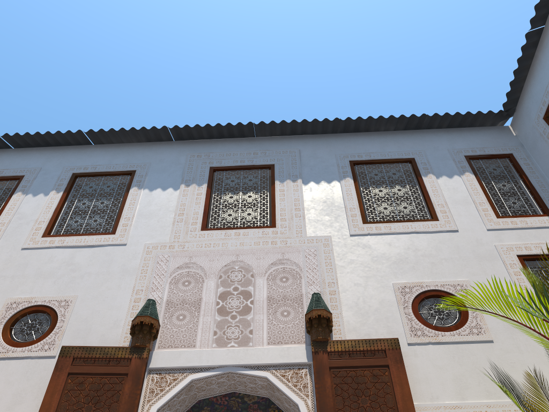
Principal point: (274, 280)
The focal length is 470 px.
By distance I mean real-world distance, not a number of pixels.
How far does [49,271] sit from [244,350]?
5.94ft

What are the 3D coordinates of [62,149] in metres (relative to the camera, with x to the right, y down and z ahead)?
(-2.27, -1.40, 5.04)

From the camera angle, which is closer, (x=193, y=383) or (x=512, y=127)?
(x=193, y=383)

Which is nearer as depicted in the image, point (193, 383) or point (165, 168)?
point (193, 383)

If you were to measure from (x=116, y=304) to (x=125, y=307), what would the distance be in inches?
3.3

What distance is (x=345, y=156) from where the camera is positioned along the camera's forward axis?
185 inches

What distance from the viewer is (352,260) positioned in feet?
12.2

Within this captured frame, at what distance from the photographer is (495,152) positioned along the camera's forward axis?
4640mm

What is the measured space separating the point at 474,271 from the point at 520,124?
2171 mm

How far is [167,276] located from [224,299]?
531 millimetres

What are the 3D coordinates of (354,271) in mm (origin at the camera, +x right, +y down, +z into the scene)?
(619, -66, 3625)

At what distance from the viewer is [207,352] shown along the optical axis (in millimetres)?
3144

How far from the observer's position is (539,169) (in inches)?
174

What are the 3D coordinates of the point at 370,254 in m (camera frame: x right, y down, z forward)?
(0.76, -0.21, 3.75)

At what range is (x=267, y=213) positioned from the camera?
581cm

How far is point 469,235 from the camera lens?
3.85 metres

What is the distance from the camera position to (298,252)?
378 centimetres

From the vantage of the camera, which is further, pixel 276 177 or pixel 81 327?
pixel 276 177

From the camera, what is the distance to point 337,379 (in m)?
2.91

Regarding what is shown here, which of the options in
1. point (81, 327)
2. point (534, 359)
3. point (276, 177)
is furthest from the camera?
point (276, 177)

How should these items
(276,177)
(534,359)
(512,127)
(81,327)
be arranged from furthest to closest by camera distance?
(512,127) > (276,177) > (81,327) > (534,359)

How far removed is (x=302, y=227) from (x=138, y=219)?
4.79ft

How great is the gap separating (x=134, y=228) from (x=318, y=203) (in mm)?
1639
